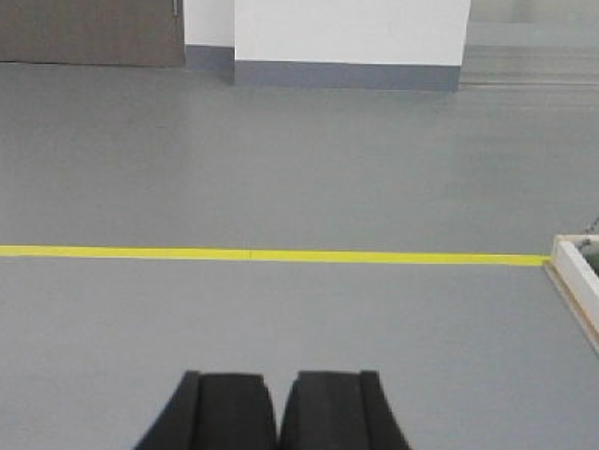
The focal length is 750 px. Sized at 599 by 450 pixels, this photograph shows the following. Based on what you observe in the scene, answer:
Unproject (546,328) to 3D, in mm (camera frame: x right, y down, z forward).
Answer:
(541, 228, 1671)

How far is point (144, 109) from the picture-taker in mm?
2849

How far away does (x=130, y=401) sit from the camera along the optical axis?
4.637ft

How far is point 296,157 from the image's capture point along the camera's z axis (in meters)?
2.478

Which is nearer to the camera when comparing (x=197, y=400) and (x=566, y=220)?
(x=197, y=400)

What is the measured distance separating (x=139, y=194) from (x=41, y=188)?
0.292 meters

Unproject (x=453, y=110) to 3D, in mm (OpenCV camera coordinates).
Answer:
(594, -442, 2940)

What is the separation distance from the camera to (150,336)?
1599mm

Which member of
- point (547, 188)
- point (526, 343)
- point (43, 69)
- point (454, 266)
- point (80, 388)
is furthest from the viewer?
point (43, 69)

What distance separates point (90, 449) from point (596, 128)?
2.199 meters

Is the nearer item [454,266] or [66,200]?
[454,266]

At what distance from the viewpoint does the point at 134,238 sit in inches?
77.70

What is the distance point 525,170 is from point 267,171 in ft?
2.709

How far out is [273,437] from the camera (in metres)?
0.118

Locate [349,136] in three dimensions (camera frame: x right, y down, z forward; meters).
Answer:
(0.176, -0.311, 2.661)

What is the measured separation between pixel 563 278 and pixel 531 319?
0.204 m

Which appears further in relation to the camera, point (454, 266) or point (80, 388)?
point (454, 266)

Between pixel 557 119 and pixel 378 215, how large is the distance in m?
1.102

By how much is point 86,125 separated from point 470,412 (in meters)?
1.808

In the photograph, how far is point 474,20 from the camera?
314.9cm

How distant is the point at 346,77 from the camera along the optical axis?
3140mm

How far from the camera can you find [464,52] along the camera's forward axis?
3.206 metres

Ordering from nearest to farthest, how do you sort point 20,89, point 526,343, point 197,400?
point 197,400
point 526,343
point 20,89
